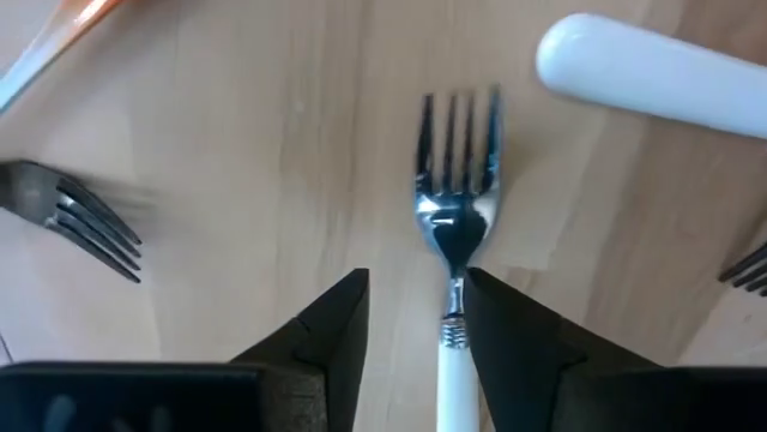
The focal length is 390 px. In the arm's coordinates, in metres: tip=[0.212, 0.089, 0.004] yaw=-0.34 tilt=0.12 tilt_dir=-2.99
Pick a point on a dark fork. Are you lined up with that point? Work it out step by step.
Dark fork: pixel (43, 196)
Where the gripper would land: (423, 261)
Error right in the picture ≈ -0.120 m
Error up in the picture ≈ 0.020 m
Picture right, in the arm's axes = (cos(yaw), sin(yaw)) = (cos(-0.34), sin(-0.34)) = (0.943, -0.333)
Picture up, in the arm's axes = (-sin(yaw), cos(yaw)) = (0.333, 0.943)
Move = error right × picture right + error up × picture up = -0.120 × (0.943, -0.333) + 0.020 × (0.333, 0.943) = (-0.106, 0.059) m
Goal = tip + move = (0.212, 0.089) + (-0.106, 0.059) = (0.106, 0.148) m
Distance to move = √((-0.106)² + 0.059²) = 0.121 m
Lined up (within 0.02 m)? 0.121 ≥ 0.02, so no
